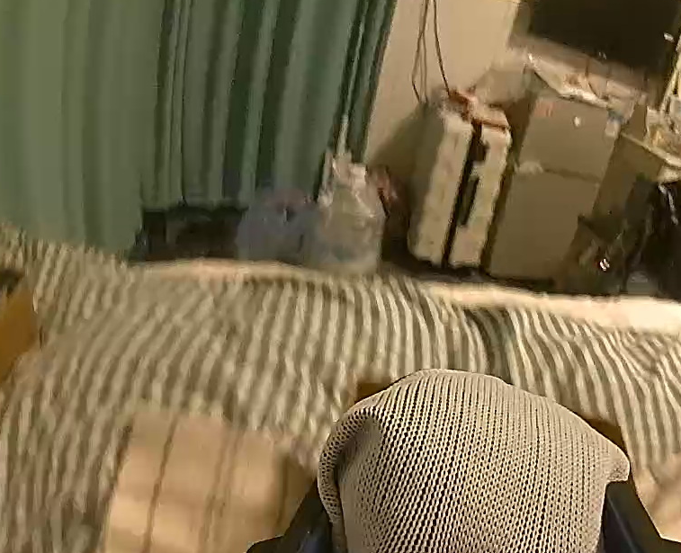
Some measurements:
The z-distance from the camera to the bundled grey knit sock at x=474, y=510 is 91 mm.
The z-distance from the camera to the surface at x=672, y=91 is 2131 mm.
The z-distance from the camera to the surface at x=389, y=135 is 2355 mm.
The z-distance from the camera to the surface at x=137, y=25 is 1737 mm.
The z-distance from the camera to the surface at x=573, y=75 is 2197 mm.
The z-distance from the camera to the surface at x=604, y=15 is 2033 mm.
